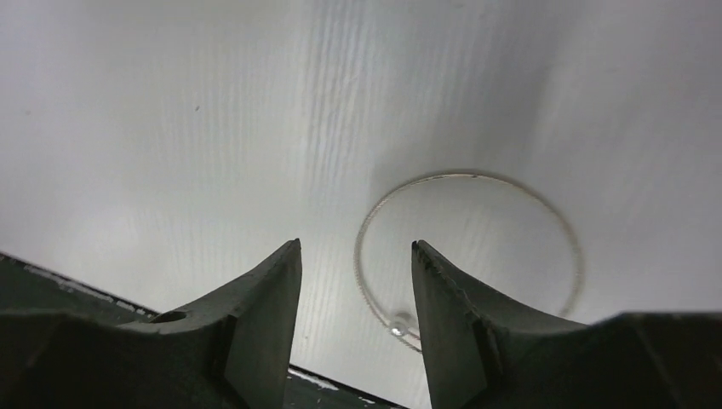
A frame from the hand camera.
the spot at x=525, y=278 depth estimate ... 17.8 centimeters.
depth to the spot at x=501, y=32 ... 13.7 centimeters.
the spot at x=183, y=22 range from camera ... 17.5 centimeters.
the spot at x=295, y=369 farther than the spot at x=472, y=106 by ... 11.2 centimeters.
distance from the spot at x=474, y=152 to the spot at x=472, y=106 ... 2.0 centimeters.
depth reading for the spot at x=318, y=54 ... 16.1 centimeters.
